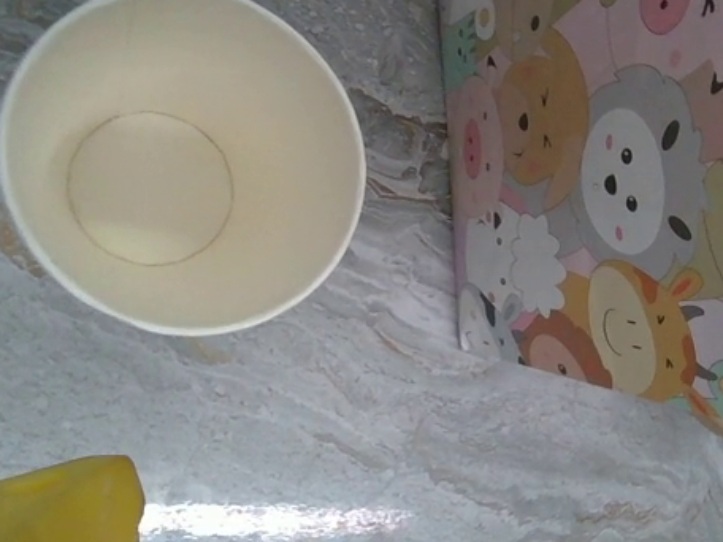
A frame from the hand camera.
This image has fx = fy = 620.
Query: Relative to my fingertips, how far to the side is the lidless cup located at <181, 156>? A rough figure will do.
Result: 106 millimetres left
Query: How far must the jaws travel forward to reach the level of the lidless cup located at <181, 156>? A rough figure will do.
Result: approximately 173 millimetres
